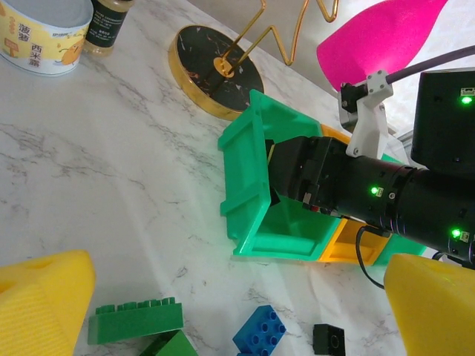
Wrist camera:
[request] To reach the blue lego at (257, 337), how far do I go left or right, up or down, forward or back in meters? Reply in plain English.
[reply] 0.018 meters right, 0.194 meters down and 0.094 meters forward, relative to the hand.
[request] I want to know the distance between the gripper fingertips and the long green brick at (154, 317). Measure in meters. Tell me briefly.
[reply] 0.159 meters, roughly.
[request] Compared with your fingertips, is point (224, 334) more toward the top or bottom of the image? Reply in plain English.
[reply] Point (224, 334) is closer to the bottom edge than the fingertips.
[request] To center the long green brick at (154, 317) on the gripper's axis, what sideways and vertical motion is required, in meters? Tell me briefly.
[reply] You'd move 0.065 meters left and 0.128 meters down.
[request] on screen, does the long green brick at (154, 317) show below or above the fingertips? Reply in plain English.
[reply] The long green brick at (154, 317) appears below the fingertips in the 2D image.
